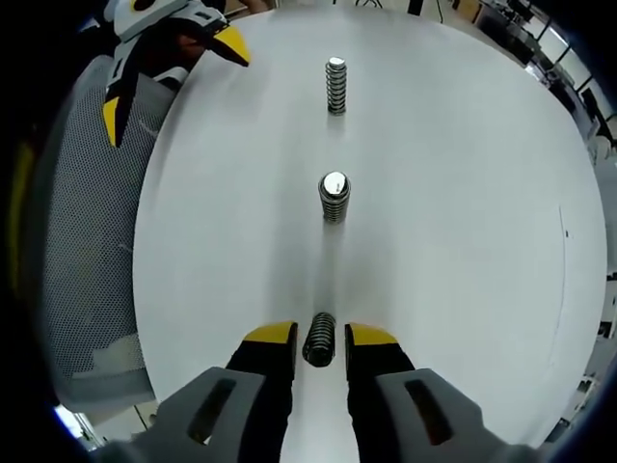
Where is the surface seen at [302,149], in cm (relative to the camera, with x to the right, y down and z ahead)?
(-1.2, -7.1, 15.7)

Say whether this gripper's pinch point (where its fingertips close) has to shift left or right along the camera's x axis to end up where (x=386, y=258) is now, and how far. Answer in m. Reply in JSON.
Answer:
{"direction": "right", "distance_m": 0.045}

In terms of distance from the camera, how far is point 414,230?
0.142 meters

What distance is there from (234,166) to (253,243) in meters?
0.070

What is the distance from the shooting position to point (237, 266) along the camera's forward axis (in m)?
0.146

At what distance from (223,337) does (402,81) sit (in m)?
0.306

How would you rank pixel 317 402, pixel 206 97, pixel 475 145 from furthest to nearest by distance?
pixel 206 97 → pixel 475 145 → pixel 317 402

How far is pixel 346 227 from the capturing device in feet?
0.476

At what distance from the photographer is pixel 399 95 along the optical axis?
161 millimetres

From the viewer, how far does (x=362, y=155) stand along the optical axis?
0.500 ft

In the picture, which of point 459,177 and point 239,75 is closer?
point 459,177

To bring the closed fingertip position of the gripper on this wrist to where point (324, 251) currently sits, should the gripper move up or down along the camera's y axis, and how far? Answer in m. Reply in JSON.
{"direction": "up", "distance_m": 0.051}

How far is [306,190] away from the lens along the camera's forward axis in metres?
0.151

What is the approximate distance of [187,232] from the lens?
0.504ft

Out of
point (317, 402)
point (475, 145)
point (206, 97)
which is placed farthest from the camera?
point (206, 97)

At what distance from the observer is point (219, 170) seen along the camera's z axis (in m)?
0.160

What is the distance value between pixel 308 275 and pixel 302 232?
3.1 cm

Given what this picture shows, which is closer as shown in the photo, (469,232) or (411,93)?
(469,232)

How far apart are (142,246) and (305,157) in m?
0.190

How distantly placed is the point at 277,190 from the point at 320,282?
7.6cm

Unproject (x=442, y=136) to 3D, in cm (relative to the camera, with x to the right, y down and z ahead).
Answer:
(11.9, -9.4, 15.2)

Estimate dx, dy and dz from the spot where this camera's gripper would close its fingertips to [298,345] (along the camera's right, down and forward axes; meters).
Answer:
(-0.018, 0.019, 0.009)

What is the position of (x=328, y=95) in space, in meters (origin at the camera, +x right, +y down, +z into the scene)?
(0.009, -0.118, 0.144)

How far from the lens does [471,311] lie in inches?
5.04

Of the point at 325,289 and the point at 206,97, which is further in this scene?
the point at 206,97

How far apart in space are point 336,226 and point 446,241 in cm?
8.9

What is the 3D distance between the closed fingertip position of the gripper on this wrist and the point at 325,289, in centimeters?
2.8
